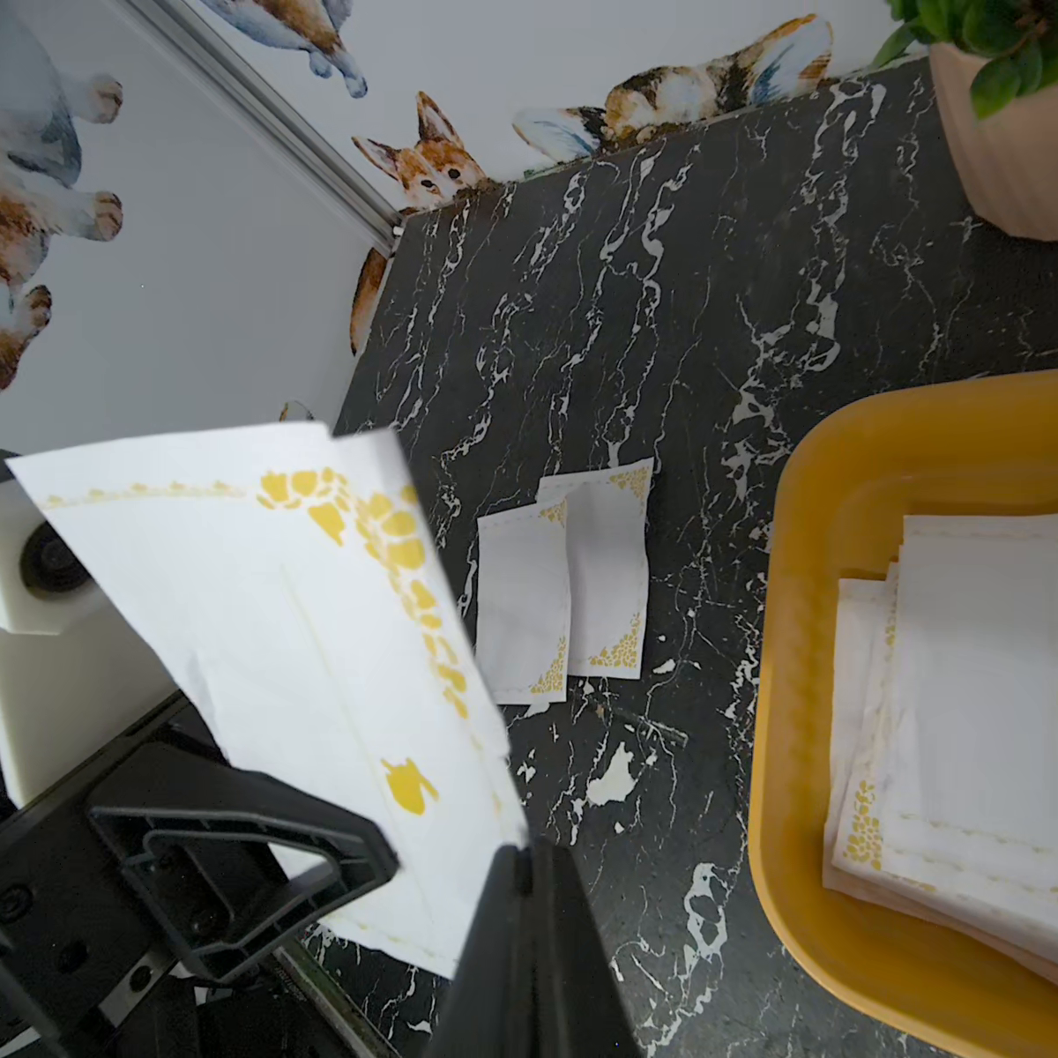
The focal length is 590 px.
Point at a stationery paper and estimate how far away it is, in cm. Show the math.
Pixel: (524, 538)
Endpoints: (521, 704), (525, 506)
Apparent size = √((525 - 521)² + (704 - 506)²) = 198 px
True size ≈ 14.3 cm
Depth = focal length × true size / apparent size = 590 × 14.3 / 198 = 42.6 cm
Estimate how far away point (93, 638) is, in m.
0.153
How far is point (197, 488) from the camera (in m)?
0.103
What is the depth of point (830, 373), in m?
0.368
